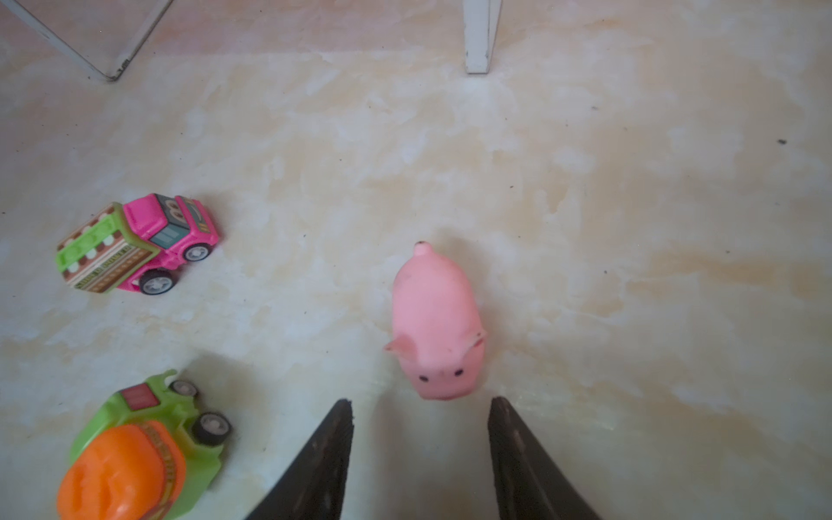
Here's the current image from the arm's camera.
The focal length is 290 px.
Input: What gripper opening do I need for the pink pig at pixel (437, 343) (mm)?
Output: About 30 millimetres
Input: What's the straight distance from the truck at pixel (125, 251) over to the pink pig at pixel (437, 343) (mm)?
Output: About 137 millimetres
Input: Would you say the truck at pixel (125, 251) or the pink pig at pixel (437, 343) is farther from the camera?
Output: The truck
